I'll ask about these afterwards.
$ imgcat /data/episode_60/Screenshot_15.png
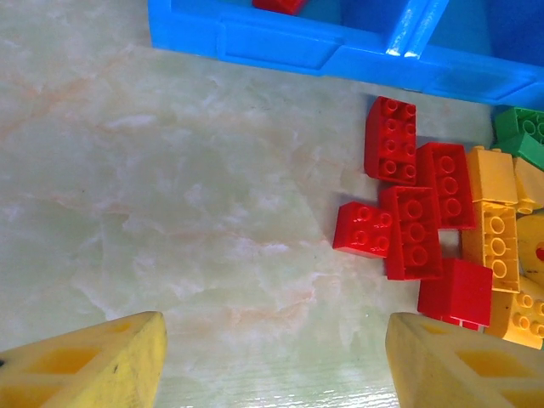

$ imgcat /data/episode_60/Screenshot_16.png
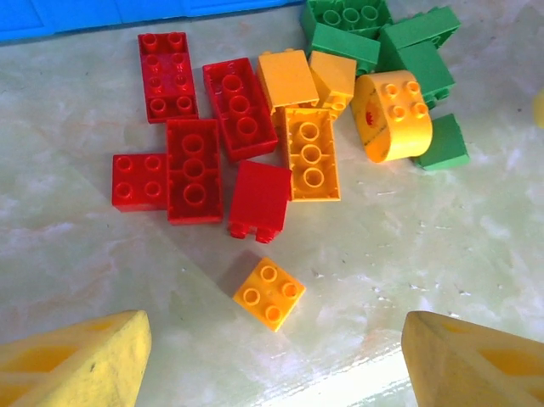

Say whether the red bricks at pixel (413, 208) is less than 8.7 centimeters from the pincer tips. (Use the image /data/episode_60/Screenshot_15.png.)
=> No.
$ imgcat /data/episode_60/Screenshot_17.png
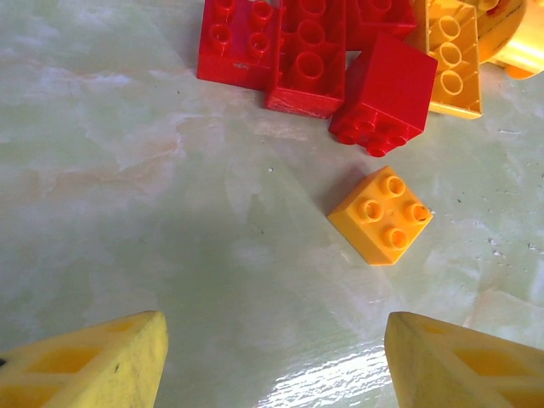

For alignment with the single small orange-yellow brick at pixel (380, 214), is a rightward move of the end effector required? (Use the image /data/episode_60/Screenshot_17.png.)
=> Yes.
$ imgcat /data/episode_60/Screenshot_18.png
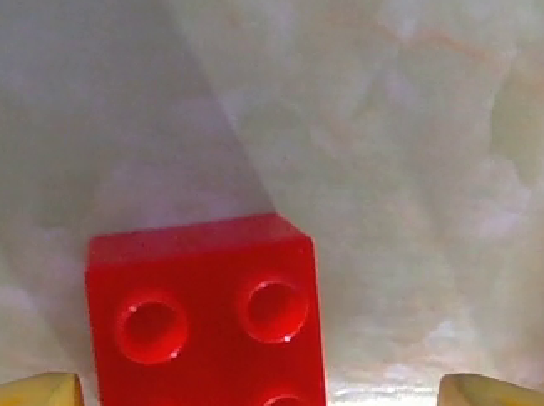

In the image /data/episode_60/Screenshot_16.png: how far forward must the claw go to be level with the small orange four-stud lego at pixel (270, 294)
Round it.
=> The small orange four-stud lego at pixel (270, 294): 7 centimeters.
